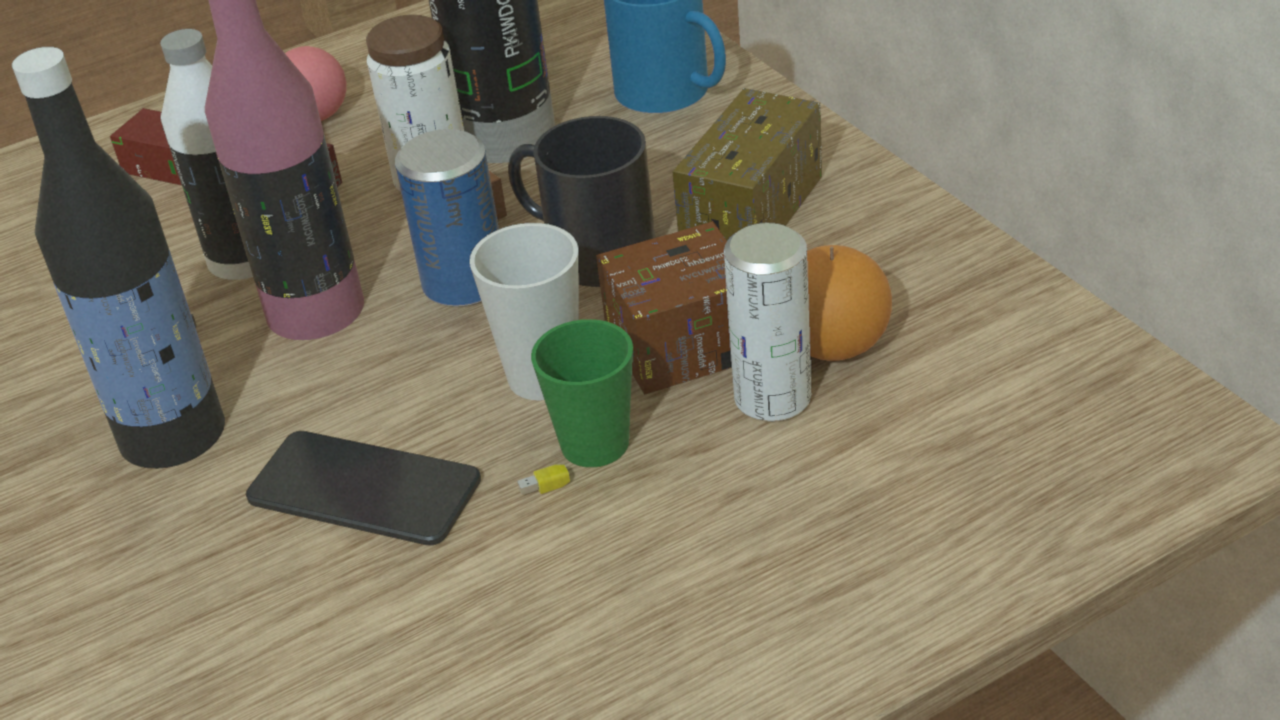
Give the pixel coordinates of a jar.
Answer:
(411, 81)

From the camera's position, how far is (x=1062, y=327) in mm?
1200

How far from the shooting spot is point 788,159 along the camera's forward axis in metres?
1.292

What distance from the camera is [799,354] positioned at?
1.117 metres

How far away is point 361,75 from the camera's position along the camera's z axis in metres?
1.564

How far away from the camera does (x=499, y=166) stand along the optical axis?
142.5 centimetres

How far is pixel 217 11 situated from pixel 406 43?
220mm

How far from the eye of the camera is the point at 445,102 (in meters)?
1.346

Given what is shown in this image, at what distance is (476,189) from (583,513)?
0.877 feet

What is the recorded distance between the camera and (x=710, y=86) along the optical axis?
4.743ft

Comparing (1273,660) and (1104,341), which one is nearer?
(1104,341)

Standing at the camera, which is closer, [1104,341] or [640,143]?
[1104,341]

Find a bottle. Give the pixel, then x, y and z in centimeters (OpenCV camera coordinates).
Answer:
(117,282), at (-33.1, -4.9, 106.9)

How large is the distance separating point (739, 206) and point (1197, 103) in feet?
1.227

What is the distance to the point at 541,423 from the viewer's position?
1171 mm

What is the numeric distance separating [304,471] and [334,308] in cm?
16.2

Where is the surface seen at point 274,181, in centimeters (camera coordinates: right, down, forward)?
(-25.5, -12.4, 117.5)

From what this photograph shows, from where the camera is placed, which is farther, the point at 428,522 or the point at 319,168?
the point at 319,168

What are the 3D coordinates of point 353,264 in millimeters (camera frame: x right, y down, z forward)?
(-215, -72, 1267)
